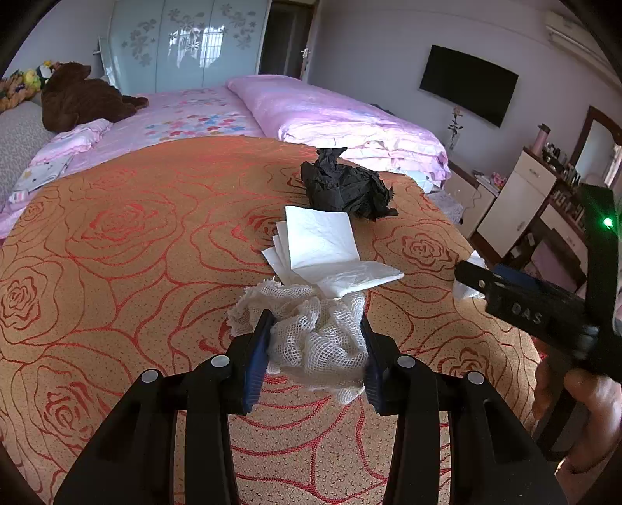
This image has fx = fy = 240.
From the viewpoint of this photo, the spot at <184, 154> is 0.288 m away.
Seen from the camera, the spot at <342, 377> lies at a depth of 0.087 m.
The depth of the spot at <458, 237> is 0.269 m.
